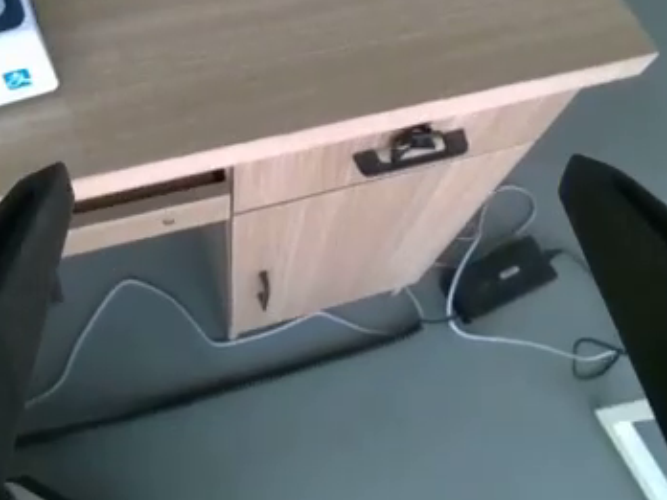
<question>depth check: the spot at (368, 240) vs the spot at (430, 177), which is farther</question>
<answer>the spot at (368, 240)</answer>
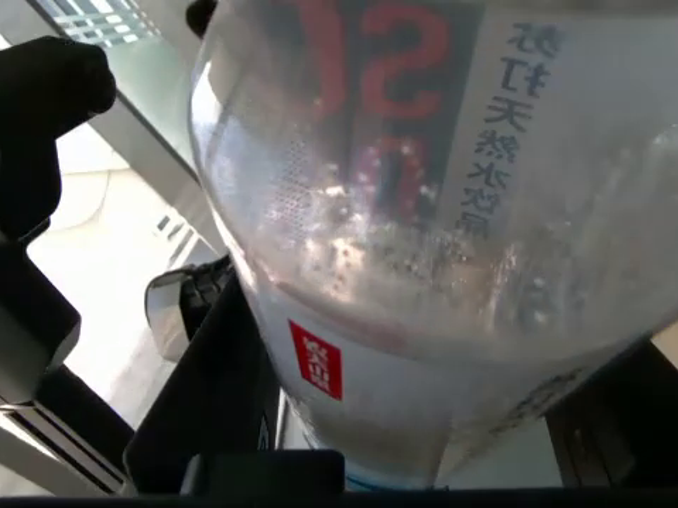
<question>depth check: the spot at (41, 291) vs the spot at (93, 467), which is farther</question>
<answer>the spot at (93, 467)</answer>
